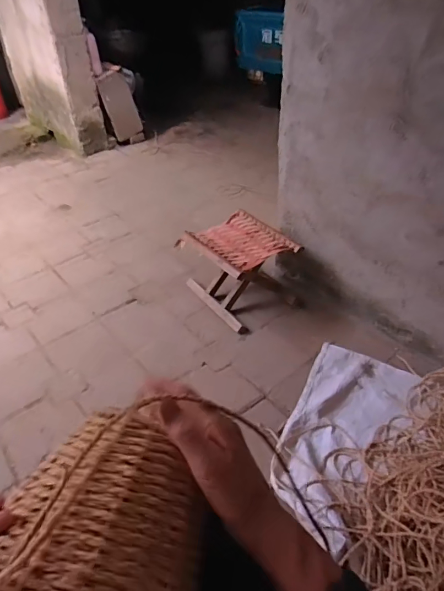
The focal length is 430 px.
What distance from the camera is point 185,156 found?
9.158ft

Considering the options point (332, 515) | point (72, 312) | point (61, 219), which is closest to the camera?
point (332, 515)

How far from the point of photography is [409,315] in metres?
1.286

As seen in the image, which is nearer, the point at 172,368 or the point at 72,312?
the point at 172,368

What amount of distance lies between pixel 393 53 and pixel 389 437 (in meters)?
0.922

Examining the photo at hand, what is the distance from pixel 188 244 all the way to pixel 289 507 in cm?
84.1

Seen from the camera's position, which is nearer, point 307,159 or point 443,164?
point 443,164

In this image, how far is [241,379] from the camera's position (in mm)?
1268

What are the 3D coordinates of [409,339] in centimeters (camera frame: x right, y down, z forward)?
(57.5, 13.6, 131.2)

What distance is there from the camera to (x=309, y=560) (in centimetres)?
29.7

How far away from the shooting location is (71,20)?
2331 millimetres

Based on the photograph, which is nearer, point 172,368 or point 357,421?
point 357,421

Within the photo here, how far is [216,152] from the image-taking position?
279.9 centimetres

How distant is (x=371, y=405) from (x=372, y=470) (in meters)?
0.205

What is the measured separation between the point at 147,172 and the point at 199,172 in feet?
1.030

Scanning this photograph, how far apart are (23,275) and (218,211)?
98.9cm

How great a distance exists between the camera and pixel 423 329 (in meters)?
1.268

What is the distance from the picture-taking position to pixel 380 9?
92.2cm

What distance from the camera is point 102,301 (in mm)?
1548

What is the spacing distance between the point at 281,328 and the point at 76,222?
47.53 inches

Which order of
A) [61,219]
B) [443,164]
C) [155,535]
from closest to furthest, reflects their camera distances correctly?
[155,535] → [443,164] → [61,219]

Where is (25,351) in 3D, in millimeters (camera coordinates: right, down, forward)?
(-621, 178, 1347)

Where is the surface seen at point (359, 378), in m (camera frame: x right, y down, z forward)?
(0.399, 0.240, 1.237)
